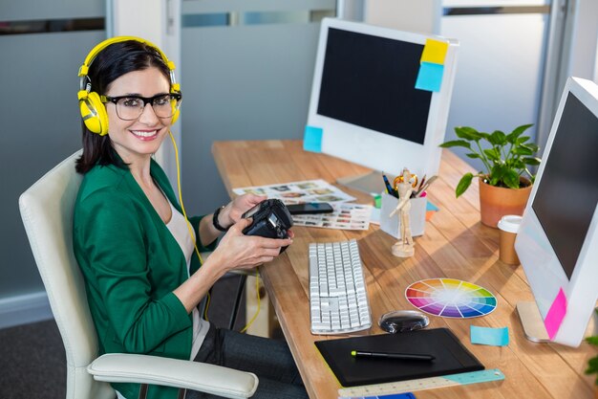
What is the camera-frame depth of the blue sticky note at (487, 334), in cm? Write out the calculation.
Edges: (469, 335), (509, 337)
True span across the view ≈ 7.7 cm
Span in the image = √((509 - 469)² + (337 - 335)²) = 40 px
Focal length ≈ 800 px
Distance from the camera = focal length · true span / span in the image = 800 · 7.7 / 40 = 154.0 cm
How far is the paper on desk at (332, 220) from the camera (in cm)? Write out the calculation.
Edges: (292, 216), (371, 216)
True span across the view ≈ 21.7 cm
Span in the image = 371 - 292 = 79 px
Distance from the camera = focal length · true span / span in the image = 800 · 21.7 / 79 = 219.7 cm
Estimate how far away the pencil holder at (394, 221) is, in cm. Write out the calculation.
Edges: (380, 216), (425, 216)
True span across the view ≈ 11.8 cm
Span in the image = 425 - 380 = 45 px
Distance from the camera = focal length · true span / span in the image = 800 · 11.8 / 45 = 209.8 cm
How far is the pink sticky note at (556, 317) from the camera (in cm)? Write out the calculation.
Edges: (561, 288), (552, 340)
True span across the view ≈ 9.1 cm
Span in the image = √((561 - 552)² + (340 - 288)²) = 53 px
Distance from the camera = focal length · true span / span in the image = 800 · 9.1 / 53 = 137.4 cm
